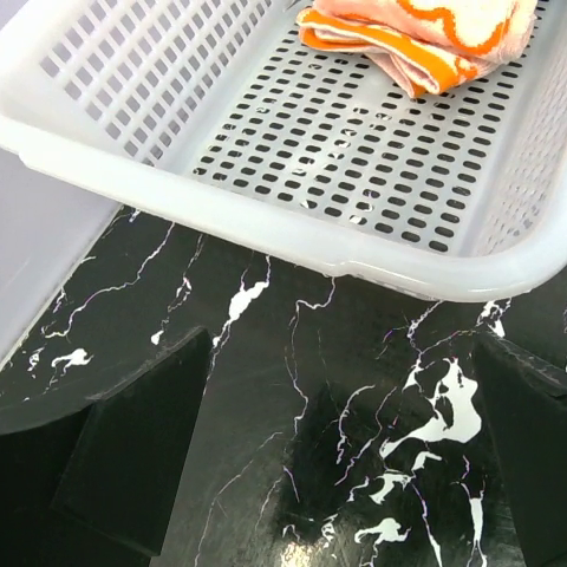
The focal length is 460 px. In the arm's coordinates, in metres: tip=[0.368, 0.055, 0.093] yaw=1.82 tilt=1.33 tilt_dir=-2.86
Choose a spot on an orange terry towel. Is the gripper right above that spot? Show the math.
Orange terry towel: pixel (435, 46)
Where the gripper would land: (364, 405)
Offset right in the picture ≈ 0.047 m
Offset up in the picture ≈ 0.197 m
Picture right, in the arm's axes = (cos(yaw), sin(yaw)) = (cos(1.82), sin(1.82)) = (-0.247, 0.969)
Picture up, in the arm's axes = (-sin(yaw), cos(yaw)) = (-0.969, -0.247)
Move = offset right * picture right + offset up * picture up = 0.047 * (-0.247, 0.969) + 0.197 * (-0.969, -0.247) = (-0.203, -0.003) m
New position = tip + move = (0.368, 0.055) + (-0.203, -0.003) = (0.165, 0.052) m
Length of the move = sqrt((-0.203)^2 + (-0.003)^2) = 0.203 m
Lined up (within 0.02 m)? 0.203 >= 0.02, so no
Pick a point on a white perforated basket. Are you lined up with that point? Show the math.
White perforated basket: pixel (191, 111)
Where the gripper would land: (364, 405)
Offset right in the picture ≈ -0.110 m
Offset up in the picture ≈ 0.186 m
Picture right, in the arm's axes = (cos(yaw), sin(yaw)) = (cos(1.82), sin(1.82)) = (-0.247, 0.969)
Picture up, in the arm's axes = (-sin(yaw), cos(yaw)) = (-0.969, -0.247)
Move = offset right * picture right + offset up * picture up = -0.110 * (-0.247, 0.969) + 0.186 * (-0.969, -0.247) = (-0.153, -0.153) m
New position = tip + move = (0.368, 0.055) + (-0.153, -0.153) = (0.215, -0.098) m
Length of the move = sqrt((-0.153)^2 + (-0.153)^2) = 0.216 m
Lined up (within 0.02 m)? 0.216 >= 0.02, so no
